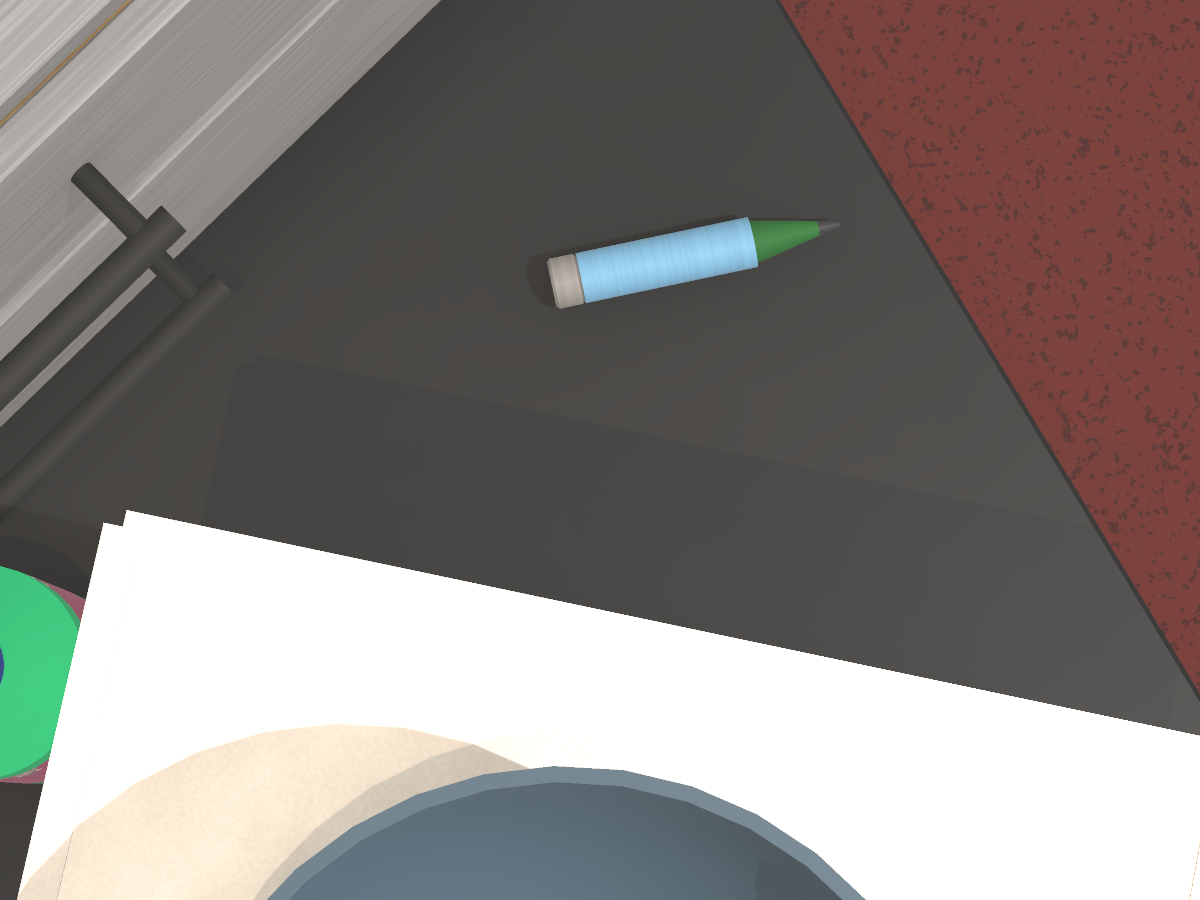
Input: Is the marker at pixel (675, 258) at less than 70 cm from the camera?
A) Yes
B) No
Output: B) No
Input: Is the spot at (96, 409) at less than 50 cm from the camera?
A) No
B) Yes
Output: A) No
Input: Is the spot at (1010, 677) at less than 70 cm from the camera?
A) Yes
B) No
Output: B) No
